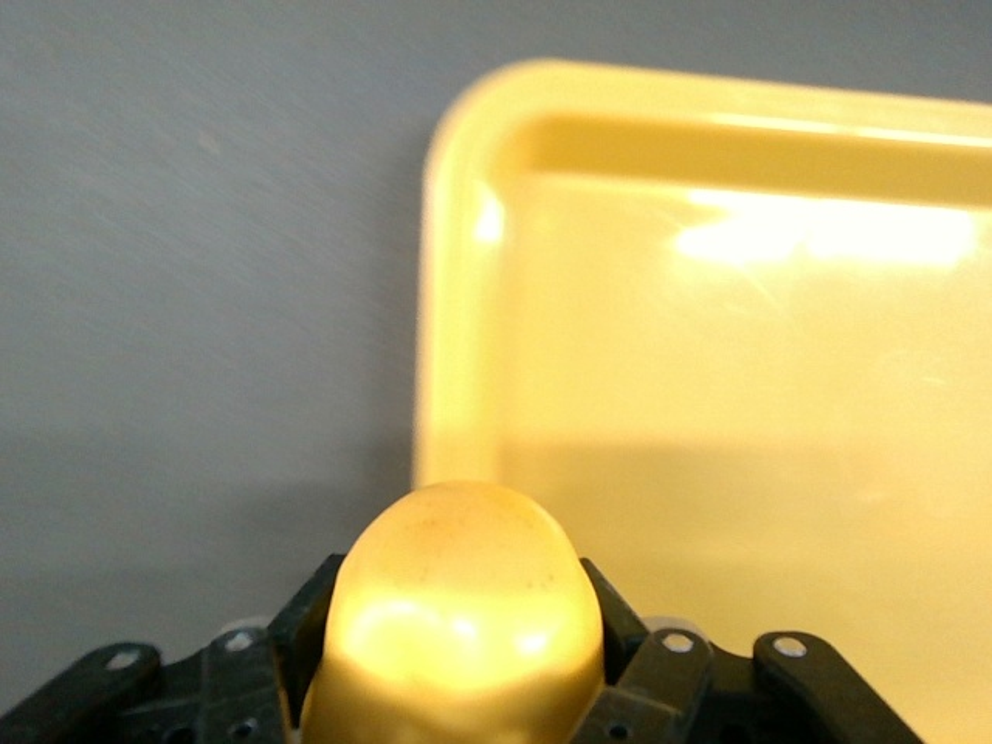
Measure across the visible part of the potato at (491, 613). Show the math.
Real size: about 5.6 cm
Endpoints: (329, 613), (600, 613)
Size in pixels = 600 - 329 = 271 px
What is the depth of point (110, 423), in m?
0.194
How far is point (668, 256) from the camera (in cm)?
20.8
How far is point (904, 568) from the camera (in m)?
0.228
